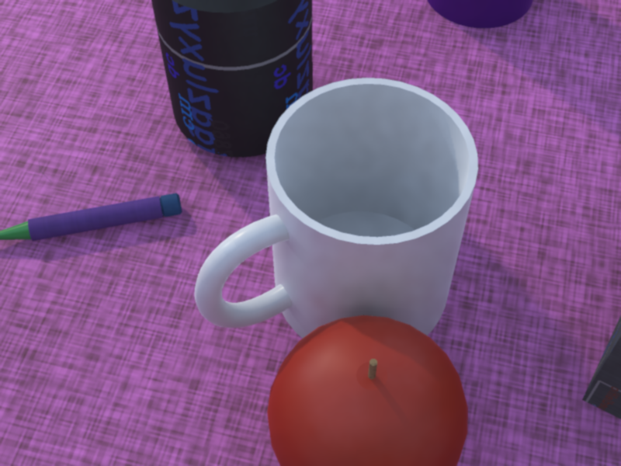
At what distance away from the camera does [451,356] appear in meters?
0.375

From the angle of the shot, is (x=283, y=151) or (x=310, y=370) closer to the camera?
(x=310, y=370)

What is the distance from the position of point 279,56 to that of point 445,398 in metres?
0.161

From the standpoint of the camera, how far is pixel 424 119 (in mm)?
346

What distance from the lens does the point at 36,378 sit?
37.0 cm

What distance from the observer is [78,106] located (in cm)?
45.2

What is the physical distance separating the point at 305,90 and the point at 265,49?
0.156 ft

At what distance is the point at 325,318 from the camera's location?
352mm

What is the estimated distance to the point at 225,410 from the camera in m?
0.362

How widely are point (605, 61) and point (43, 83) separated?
11.31 inches

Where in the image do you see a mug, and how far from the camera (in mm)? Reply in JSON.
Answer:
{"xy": [358, 187], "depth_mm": 396}

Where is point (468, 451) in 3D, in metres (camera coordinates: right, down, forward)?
(0.061, 0.085, 0.352)

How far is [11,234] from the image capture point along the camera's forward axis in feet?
1.315

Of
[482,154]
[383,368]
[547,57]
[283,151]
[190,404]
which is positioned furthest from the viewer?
[547,57]

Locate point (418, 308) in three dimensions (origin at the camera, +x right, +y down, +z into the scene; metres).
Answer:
(0.042, 0.029, 0.349)

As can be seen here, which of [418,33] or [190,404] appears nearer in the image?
[190,404]

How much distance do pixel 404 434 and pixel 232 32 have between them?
0.560 feet

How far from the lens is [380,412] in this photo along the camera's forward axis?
0.293 meters
